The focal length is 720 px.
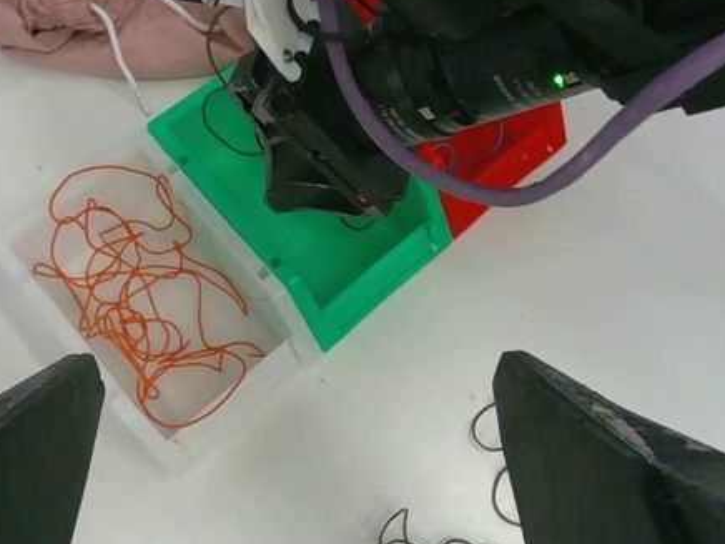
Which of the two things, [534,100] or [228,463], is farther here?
[228,463]

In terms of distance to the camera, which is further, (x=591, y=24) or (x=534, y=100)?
(x=534, y=100)

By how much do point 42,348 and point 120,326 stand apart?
5.5 cm

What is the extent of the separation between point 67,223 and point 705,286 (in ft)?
1.500

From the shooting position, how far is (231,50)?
20.95 inches

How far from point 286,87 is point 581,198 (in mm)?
329

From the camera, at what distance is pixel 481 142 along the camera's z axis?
53.6cm

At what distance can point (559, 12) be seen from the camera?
239 millimetres

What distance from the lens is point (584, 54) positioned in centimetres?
25.5

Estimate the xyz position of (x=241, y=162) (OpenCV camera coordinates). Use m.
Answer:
(-0.091, -0.082, 0.531)

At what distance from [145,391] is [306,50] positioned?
0.867ft

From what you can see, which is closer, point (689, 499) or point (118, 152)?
point (689, 499)

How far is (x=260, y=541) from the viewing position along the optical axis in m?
0.454

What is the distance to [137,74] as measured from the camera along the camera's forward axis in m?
0.533

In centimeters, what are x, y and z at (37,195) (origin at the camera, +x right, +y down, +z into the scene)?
(-23.6, -5.6, 50.3)

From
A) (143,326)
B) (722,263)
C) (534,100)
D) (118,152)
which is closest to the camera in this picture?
(534,100)

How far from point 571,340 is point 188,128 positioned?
305 millimetres

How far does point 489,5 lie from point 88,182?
0.942 feet

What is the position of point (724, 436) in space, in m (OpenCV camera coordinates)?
(0.250, 0.115, 0.520)

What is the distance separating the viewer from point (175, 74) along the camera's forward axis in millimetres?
539

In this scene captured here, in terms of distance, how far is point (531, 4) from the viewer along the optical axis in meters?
0.244

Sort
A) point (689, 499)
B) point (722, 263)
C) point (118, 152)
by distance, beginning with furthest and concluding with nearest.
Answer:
1. point (722, 263)
2. point (118, 152)
3. point (689, 499)

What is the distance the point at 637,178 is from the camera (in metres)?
0.574
